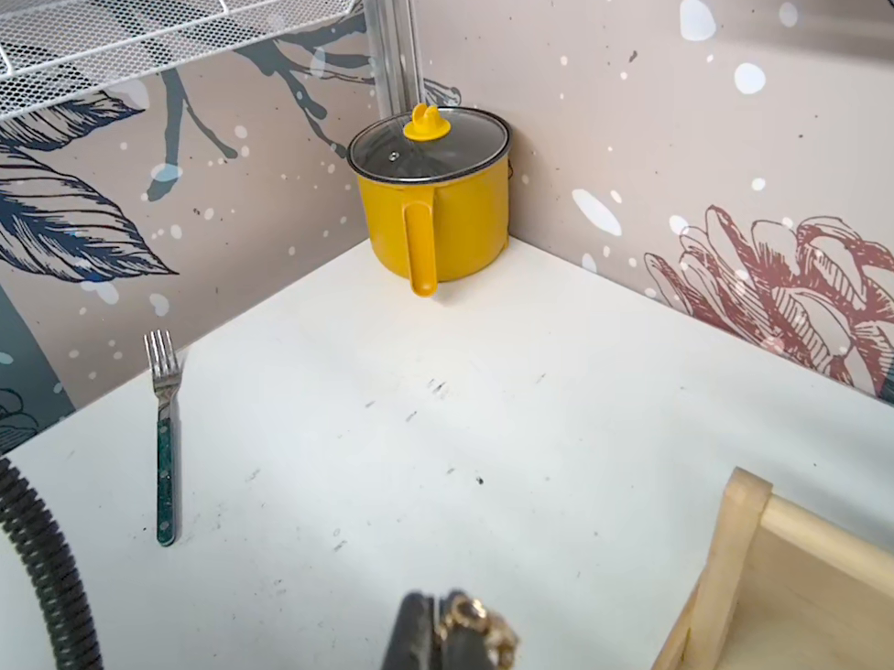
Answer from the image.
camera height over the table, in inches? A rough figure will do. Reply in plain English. The camera is at 15 inches.
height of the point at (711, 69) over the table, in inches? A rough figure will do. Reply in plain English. Its height is 8 inches.
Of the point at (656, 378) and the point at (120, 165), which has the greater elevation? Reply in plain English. It's the point at (120, 165).
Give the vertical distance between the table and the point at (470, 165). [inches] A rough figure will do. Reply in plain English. It's 5 inches up.
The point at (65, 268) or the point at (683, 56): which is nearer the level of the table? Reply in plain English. It's the point at (65, 268).
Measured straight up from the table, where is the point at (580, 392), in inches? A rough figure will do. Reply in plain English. Its height is 0 inches.
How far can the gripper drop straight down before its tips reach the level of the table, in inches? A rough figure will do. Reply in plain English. The tips are 11 inches up.
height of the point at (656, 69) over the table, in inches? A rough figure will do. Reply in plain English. It's 8 inches up.
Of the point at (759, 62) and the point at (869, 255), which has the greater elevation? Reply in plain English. It's the point at (759, 62).
